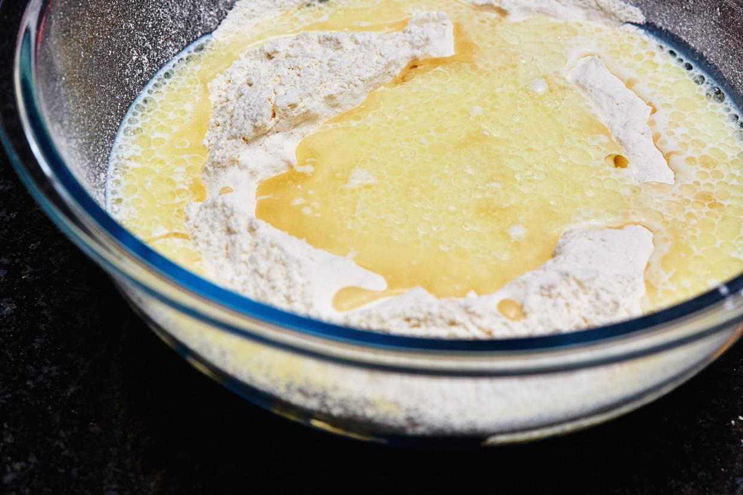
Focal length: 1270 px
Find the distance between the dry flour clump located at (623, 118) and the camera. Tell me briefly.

0.355 meters.

